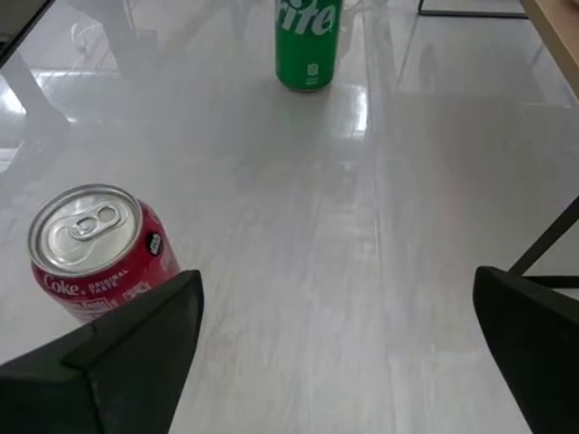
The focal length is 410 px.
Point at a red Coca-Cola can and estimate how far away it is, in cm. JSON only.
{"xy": [98, 243], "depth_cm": 19.5}
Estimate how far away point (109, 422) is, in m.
0.07
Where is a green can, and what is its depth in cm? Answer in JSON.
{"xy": [295, 63], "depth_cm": 42.7}
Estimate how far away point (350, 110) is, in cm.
44.3
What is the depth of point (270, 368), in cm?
28.9
